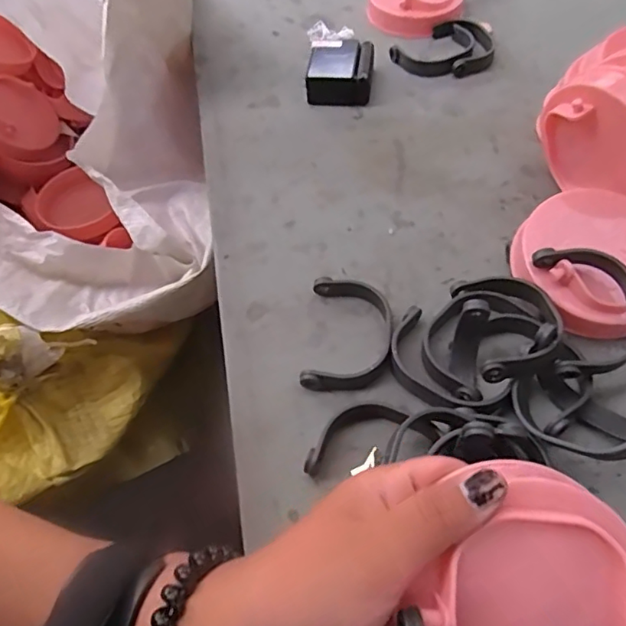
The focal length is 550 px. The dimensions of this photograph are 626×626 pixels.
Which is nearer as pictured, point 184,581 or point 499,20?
point 184,581

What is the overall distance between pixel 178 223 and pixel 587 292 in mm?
356

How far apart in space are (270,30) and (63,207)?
0.992 ft

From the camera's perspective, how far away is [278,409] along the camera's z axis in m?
0.323

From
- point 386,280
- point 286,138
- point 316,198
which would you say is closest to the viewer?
point 386,280

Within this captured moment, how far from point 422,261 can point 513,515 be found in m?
0.220

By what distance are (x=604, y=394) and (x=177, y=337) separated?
0.410 m

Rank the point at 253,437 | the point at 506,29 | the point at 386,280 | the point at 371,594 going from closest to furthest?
the point at 371,594 → the point at 253,437 → the point at 386,280 → the point at 506,29

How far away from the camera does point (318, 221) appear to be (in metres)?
0.404

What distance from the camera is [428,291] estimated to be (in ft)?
1.193

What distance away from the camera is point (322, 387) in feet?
1.063

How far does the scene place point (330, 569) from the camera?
0.590 feet

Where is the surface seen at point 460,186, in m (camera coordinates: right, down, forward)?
(0.112, -0.096, 0.418)

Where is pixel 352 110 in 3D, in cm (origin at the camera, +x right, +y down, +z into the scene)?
(3.4, -17.7, 48.1)

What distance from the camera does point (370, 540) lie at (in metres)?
0.182

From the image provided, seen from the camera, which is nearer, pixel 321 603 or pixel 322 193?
pixel 321 603

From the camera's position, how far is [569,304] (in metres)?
0.326

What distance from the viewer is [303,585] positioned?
0.180 m

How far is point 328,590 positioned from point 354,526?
0.023m

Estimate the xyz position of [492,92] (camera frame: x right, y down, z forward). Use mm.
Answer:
(158, -194, 484)

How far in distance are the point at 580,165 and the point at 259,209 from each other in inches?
8.91

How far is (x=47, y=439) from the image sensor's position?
442 millimetres
